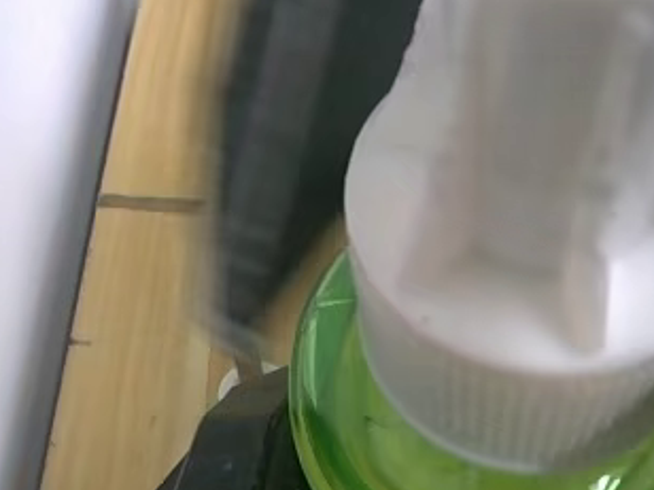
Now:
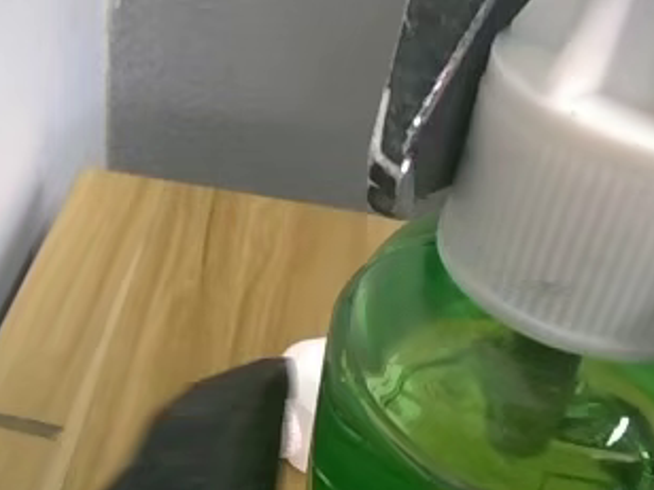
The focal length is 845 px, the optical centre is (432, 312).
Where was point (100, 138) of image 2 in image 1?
out of view
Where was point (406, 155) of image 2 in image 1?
moved
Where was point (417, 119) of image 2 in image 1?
moved
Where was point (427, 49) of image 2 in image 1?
moved
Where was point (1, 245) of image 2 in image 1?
[94, 23]
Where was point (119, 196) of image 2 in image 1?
out of view
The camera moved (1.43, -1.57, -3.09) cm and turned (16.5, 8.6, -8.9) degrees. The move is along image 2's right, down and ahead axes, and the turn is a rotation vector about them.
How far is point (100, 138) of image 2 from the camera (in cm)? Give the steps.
Match in image 1: out of view, so can't triangulate
Depth ≈ 63.9 cm
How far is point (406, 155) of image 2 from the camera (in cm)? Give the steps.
Match in image 1: it moved, so can't triangulate
Depth ≈ 6.6 cm
